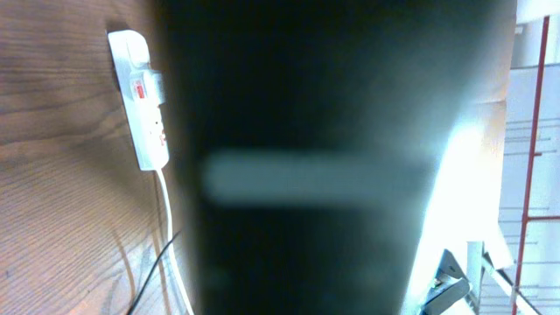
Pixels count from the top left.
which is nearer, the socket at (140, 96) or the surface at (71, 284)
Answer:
The surface at (71, 284) sits closer.
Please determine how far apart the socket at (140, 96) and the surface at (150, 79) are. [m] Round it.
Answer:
That's roughly 0.03 metres.
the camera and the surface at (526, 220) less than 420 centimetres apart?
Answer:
yes
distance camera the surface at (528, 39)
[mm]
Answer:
Around 2348 millimetres.
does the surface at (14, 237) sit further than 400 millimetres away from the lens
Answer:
no
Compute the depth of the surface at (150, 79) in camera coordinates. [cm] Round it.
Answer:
About 39 centimetres.
